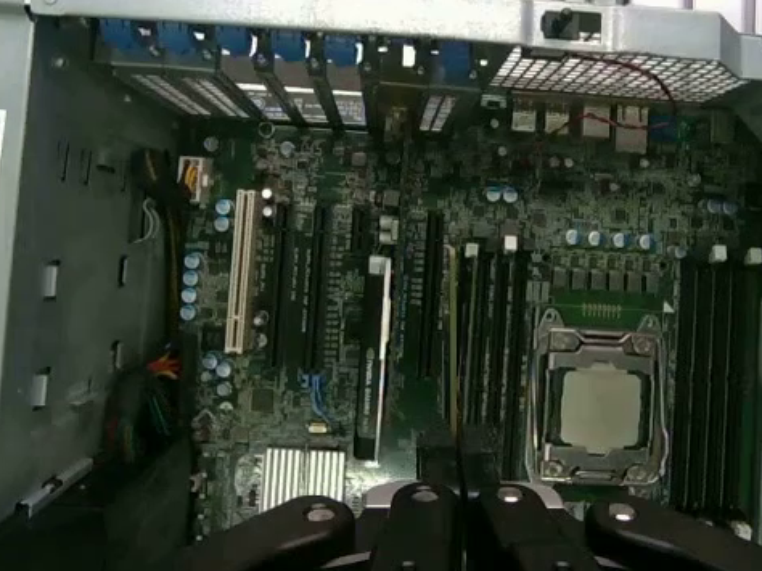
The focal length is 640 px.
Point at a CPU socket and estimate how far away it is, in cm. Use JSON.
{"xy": [597, 420], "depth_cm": 34.3}
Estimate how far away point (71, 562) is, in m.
0.21
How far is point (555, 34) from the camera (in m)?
0.21
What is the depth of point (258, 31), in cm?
23.9
